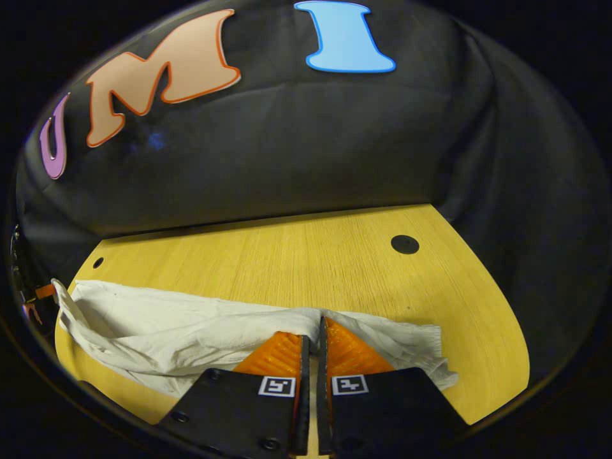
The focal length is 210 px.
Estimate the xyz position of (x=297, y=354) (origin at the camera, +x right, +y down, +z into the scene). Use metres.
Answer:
(-0.005, 0.073, 0.087)

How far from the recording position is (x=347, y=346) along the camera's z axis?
95 mm

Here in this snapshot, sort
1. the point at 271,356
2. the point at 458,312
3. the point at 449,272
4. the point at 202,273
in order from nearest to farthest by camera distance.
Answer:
the point at 271,356
the point at 458,312
the point at 449,272
the point at 202,273

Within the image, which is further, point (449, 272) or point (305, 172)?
point (305, 172)

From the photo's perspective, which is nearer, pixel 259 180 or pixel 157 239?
pixel 259 180

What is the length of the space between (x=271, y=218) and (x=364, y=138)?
289 millimetres

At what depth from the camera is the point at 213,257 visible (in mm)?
389

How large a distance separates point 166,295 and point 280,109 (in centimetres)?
42.2

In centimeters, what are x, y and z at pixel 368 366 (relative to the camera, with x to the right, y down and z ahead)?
(2.9, 7.3, 7.3)

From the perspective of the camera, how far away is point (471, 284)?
25.0 cm

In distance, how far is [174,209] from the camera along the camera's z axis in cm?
40.0

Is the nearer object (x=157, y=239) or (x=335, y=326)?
(x=335, y=326)

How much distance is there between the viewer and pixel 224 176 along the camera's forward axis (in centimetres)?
36.1

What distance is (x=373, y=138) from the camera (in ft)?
1.083

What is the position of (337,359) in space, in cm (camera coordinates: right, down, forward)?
(1.5, 7.3, 8.2)

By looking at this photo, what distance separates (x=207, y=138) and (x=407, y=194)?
43.7 cm

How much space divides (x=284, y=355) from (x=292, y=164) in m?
0.342

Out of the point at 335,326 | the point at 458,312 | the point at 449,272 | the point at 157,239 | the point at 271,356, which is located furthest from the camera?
the point at 157,239

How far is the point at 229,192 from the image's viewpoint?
38.7cm

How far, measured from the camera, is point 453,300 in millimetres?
236

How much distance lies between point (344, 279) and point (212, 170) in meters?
0.325

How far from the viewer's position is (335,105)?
0.953ft

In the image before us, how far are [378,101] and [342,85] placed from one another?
0.073m
